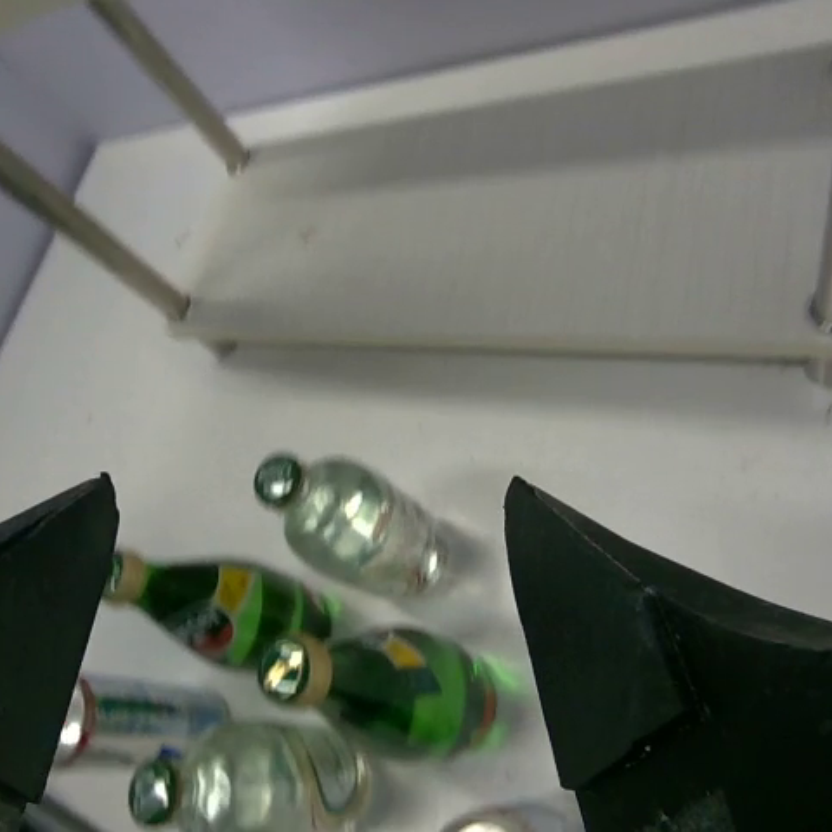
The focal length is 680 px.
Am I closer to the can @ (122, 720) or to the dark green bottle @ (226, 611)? the dark green bottle
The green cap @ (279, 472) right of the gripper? no
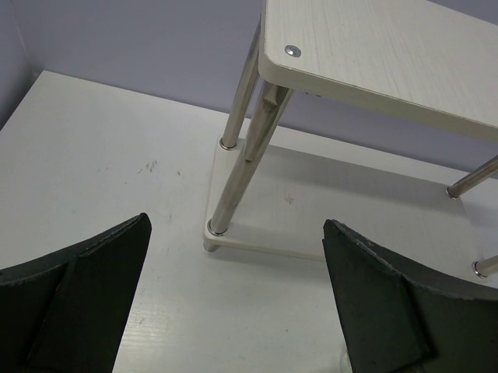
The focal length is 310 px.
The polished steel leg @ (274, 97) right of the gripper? yes
